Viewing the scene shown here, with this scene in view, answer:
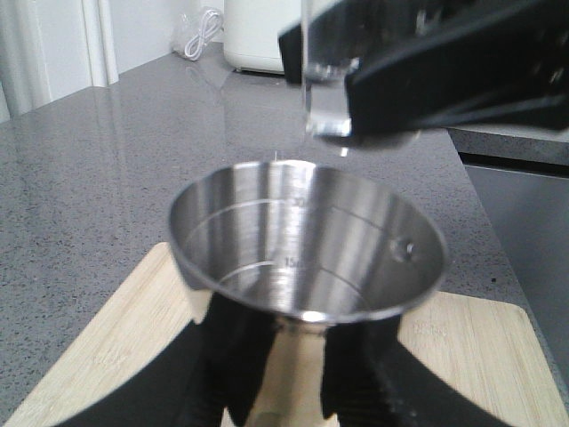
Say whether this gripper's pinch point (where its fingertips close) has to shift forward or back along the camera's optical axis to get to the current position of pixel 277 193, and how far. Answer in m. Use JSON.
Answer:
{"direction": "back", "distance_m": 0.018}

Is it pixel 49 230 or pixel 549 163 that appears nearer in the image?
pixel 49 230

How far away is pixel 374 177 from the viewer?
0.537 metres

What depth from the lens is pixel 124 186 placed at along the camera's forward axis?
470 millimetres

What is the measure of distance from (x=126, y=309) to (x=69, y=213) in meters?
0.177

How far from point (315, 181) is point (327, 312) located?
0.031 metres

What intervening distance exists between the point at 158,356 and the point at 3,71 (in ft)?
2.265

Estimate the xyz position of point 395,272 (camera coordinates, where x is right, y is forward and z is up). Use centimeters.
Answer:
(2.3, 9.1, -1.6)

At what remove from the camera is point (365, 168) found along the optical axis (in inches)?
22.04

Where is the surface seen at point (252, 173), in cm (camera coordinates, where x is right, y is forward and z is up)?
(-0.7, 9.4, 0.5)

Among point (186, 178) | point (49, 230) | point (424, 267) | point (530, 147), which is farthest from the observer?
point (530, 147)

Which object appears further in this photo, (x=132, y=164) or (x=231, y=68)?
(x=231, y=68)

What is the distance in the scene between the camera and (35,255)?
0.355 m

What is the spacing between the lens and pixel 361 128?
0.448ft

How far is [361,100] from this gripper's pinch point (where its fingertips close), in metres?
0.067

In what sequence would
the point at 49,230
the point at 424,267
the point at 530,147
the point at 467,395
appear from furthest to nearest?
1. the point at 530,147
2. the point at 49,230
3. the point at 467,395
4. the point at 424,267

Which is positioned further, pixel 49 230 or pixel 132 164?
pixel 132 164

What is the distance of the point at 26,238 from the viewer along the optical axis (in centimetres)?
37.4

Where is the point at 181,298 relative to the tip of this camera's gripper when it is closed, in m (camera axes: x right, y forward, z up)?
(-0.069, 0.178, -0.036)

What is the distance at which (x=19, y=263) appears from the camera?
0.344 meters

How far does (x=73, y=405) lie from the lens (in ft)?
0.724

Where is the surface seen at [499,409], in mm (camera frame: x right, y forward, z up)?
(114, 236, -114)

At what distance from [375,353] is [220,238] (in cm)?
3.8

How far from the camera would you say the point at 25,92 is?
65.7 cm

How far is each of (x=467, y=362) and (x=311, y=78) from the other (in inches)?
8.07

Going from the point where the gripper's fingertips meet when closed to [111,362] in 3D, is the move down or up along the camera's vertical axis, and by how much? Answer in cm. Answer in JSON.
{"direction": "down", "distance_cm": 5.9}

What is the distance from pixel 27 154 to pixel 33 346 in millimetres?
323
